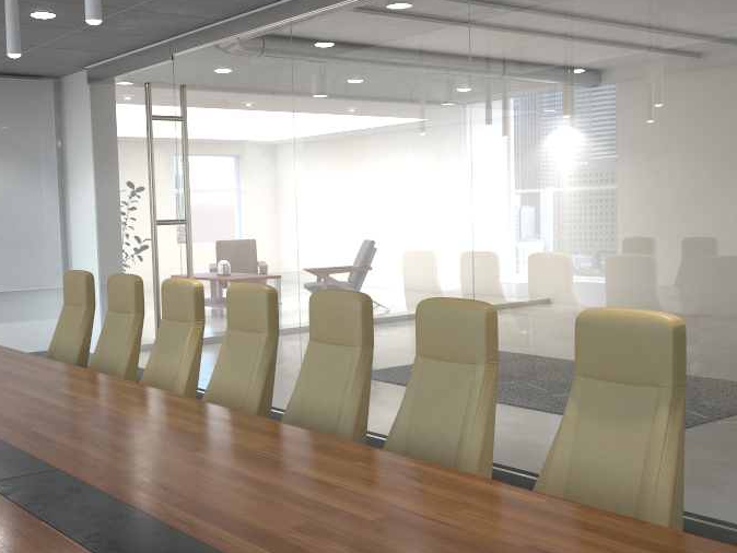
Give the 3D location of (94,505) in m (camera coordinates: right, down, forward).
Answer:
(-0.85, 0.71, 2.96)

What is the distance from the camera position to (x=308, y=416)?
471cm

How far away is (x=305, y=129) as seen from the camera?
777 cm

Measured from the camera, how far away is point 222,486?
10.3 feet

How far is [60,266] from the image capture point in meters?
11.6

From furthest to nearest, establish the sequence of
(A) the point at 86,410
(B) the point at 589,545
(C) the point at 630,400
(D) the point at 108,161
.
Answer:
(D) the point at 108,161, (A) the point at 86,410, (C) the point at 630,400, (B) the point at 589,545

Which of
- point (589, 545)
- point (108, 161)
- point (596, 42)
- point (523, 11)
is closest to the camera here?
point (589, 545)

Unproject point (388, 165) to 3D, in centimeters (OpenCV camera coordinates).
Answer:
(14, -80, 702)

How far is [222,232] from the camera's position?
8.87 m

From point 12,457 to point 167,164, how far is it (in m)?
6.31

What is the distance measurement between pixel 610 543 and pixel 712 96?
3175 mm

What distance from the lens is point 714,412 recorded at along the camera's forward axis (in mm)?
5128

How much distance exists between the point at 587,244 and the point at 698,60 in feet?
3.90

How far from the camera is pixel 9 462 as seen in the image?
351 centimetres

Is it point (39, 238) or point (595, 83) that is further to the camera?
point (39, 238)

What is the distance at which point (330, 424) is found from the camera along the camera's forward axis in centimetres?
458

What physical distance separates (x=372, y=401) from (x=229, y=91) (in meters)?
3.17

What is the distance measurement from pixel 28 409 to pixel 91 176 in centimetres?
703

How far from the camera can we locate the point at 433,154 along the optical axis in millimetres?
6649

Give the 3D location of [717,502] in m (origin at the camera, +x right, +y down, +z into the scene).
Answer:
(1.84, 1.19, 5.14)

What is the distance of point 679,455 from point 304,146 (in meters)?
5.03

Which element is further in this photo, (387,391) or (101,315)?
(101,315)

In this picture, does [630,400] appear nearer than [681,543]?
No
